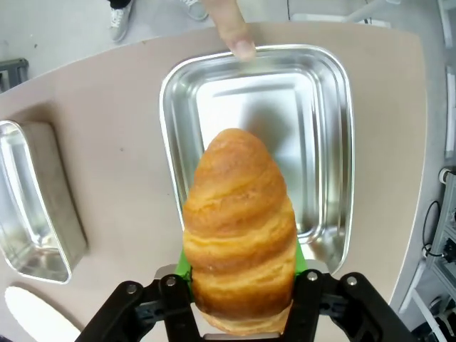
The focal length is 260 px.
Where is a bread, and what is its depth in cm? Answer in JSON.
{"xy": [239, 233], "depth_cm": 10.6}
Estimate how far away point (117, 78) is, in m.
0.208
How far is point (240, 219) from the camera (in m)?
0.106
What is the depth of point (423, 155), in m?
0.212
